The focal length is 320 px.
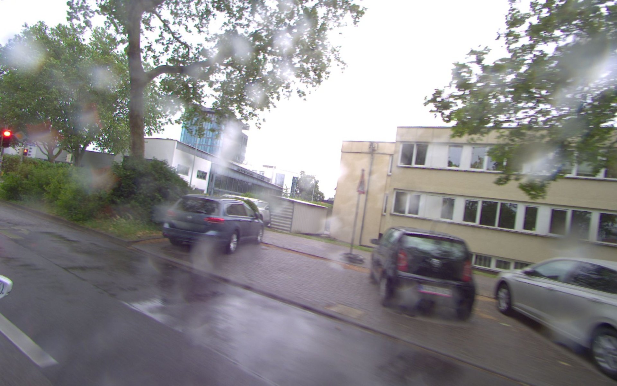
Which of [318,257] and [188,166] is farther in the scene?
[188,166]

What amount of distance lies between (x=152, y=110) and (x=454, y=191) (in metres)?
41.9

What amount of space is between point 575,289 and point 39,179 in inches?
659

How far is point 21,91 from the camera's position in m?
36.4

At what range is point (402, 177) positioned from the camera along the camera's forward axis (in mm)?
18755

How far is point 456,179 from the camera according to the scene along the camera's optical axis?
17.3 metres

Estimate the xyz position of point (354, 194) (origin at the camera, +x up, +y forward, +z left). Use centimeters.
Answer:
(51, 2400, -336)

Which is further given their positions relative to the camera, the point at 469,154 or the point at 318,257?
the point at 469,154

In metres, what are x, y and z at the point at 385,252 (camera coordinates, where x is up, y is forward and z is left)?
(-0.95, 6.08, -1.45)

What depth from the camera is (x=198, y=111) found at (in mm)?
13813

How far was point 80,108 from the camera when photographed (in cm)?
3843

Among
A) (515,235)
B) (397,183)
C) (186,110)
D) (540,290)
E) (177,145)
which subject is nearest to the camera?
(540,290)

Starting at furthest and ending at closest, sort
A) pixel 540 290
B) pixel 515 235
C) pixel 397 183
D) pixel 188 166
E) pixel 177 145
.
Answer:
1. pixel 188 166
2. pixel 177 145
3. pixel 397 183
4. pixel 515 235
5. pixel 540 290

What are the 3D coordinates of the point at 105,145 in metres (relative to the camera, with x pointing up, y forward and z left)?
(6.93, 40.45, 26.05)

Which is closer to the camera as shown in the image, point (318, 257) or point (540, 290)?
point (540, 290)

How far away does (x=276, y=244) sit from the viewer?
11.7m

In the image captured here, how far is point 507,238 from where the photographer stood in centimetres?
1590

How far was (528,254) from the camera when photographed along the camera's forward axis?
1542 centimetres

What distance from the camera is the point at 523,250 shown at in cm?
1554

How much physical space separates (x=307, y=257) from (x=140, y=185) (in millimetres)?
6130

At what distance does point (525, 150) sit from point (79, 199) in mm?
13596

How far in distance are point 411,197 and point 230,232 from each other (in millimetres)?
13089

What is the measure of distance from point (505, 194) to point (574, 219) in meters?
5.44
